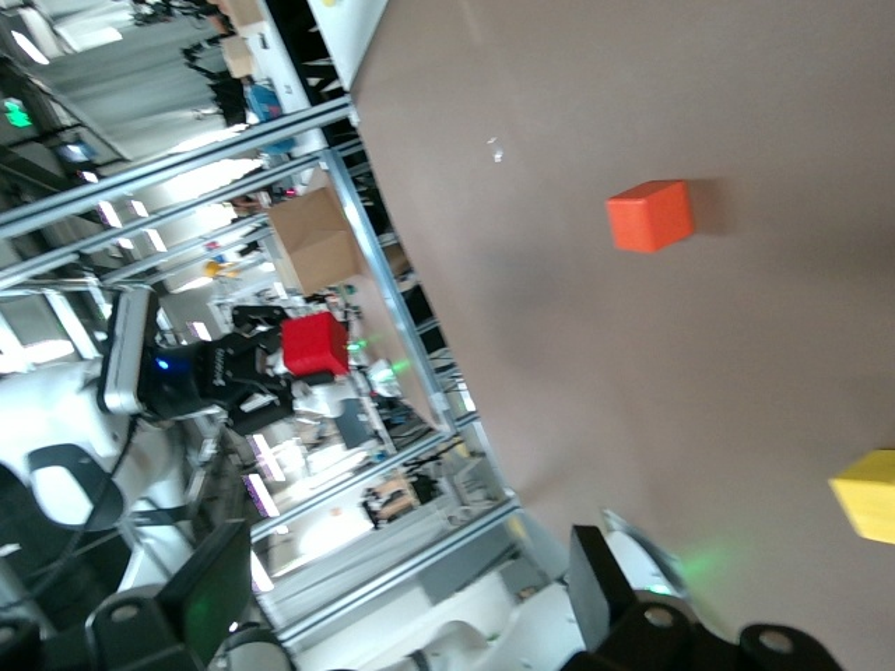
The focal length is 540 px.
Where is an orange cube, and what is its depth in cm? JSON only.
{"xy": [650, 215], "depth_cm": 45.7}
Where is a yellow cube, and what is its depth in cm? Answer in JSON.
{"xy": [864, 485], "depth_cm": 37.6}
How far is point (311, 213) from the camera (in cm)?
210.0
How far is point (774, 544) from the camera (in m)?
0.57
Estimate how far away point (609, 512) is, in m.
0.95
